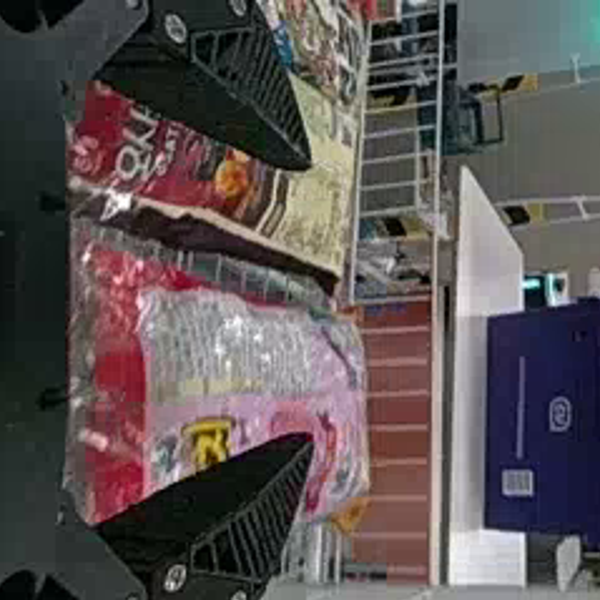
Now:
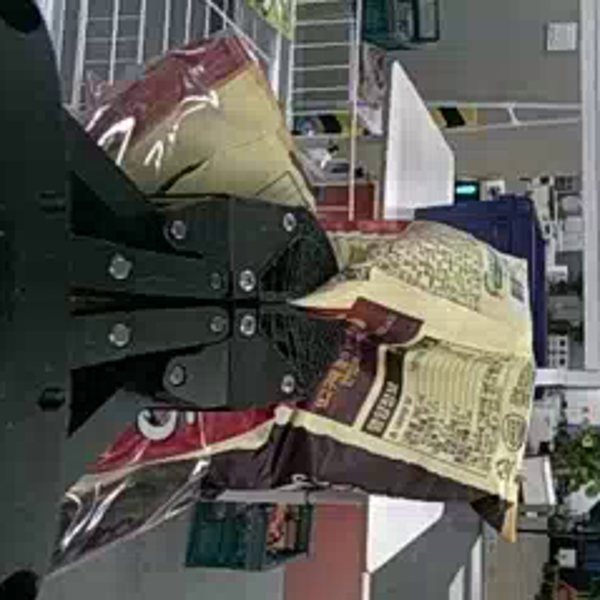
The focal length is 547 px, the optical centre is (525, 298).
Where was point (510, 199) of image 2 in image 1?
[592, 303]
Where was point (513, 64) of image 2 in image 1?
[577, 158]
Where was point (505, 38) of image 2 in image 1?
[569, 134]
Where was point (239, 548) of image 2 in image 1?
out of view
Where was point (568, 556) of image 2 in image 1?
out of view
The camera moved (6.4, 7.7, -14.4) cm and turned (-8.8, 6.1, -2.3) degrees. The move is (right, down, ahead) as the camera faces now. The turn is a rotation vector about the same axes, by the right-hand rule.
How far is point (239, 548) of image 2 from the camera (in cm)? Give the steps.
In image 1: out of view, so can't triangulate
Depth by eye ≈ 160.7 cm
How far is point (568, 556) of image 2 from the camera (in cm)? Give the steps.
In image 1: out of view, so can't triangulate
Depth by eye ≈ 762.2 cm
